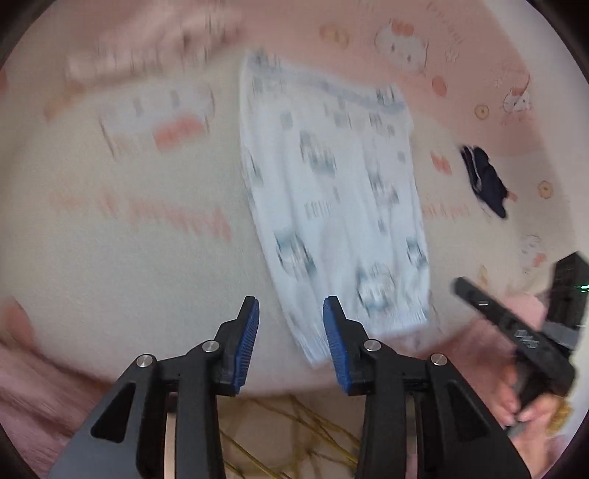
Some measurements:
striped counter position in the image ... not in the image
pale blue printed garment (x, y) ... (330, 199)
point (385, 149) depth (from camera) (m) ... 0.257
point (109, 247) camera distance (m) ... 0.134
